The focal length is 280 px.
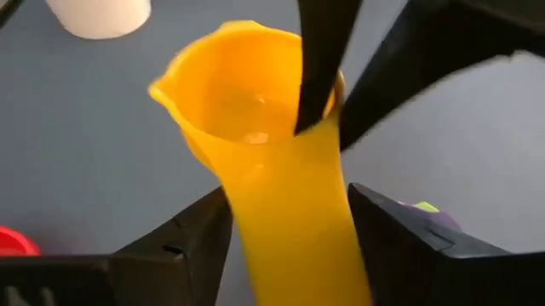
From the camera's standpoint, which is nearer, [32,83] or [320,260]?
[320,260]

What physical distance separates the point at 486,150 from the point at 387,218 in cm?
28.4

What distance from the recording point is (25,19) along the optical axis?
1.059 feet

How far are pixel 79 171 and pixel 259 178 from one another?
0.222 metres

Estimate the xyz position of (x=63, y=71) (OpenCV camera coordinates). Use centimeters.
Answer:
(-22.3, -8.7, 29.2)

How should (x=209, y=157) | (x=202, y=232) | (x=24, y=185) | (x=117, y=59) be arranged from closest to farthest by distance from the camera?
(x=202, y=232) < (x=209, y=157) < (x=24, y=185) < (x=117, y=59)

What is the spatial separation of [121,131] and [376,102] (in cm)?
24.7

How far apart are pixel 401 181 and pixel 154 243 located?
246mm

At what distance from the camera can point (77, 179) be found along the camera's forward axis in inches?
9.29

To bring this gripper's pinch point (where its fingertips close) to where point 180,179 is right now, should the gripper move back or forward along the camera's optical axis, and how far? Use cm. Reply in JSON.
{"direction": "forward", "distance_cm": 13.3}

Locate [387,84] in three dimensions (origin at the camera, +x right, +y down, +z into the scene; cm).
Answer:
(3.6, -2.2, 8.8)

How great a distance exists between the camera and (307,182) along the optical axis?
9.2 cm

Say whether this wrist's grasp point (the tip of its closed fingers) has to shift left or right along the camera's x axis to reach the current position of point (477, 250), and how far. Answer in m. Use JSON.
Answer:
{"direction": "right", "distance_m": 0.034}

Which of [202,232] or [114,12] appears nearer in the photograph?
[202,232]

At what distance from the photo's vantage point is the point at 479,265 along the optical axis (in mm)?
48

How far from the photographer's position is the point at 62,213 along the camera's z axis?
0.220 m

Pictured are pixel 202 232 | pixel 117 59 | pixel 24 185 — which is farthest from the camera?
pixel 117 59

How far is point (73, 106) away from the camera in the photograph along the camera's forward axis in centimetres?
27.3

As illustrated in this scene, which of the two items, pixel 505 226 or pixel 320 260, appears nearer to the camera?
pixel 320 260

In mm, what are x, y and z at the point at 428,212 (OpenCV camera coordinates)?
(136, 51, 241)

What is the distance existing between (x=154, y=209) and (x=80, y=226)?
5.6 centimetres

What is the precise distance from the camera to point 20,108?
0.266 metres

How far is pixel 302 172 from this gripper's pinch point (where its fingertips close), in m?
0.021

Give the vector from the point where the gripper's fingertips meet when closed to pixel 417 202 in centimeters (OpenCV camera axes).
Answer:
(12.0, 2.6, 14.0)

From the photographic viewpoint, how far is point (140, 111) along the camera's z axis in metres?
0.275

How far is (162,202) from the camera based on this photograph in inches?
9.08

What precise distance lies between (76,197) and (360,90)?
0.241 m
